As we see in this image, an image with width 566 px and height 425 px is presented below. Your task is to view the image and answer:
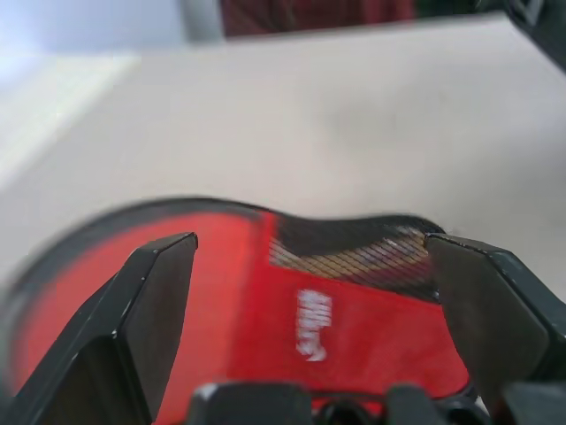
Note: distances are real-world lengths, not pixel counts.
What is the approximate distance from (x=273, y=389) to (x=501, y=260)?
54 mm

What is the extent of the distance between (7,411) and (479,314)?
0.288ft

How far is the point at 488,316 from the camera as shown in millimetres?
74

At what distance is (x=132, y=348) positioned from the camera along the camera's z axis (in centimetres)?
6.2

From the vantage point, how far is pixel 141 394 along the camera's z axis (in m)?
0.06

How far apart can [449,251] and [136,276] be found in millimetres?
76

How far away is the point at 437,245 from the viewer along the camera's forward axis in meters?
0.10

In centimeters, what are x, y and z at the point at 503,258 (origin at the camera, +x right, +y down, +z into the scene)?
(4.7, 0.9, 7.4)

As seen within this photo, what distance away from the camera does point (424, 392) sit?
0.193 ft

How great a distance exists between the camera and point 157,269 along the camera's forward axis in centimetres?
7.5

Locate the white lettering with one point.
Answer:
(312, 323)

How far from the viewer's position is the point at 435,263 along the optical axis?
0.327 ft

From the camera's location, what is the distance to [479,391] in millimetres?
78

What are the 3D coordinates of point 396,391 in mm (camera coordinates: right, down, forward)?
(19, 30, 60)
